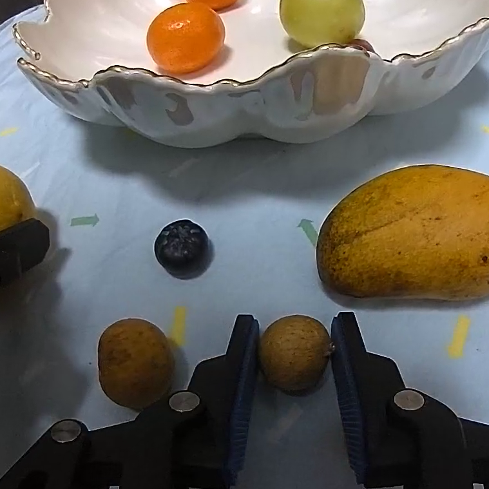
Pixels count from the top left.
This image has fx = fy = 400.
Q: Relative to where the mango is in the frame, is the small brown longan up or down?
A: Down.
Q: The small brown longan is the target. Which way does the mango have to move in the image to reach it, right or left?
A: Left.
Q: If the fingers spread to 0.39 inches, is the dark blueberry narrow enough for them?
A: Nope.
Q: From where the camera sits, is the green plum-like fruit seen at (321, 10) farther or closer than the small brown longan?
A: Farther.
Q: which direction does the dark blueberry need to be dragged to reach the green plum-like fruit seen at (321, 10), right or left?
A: Right.
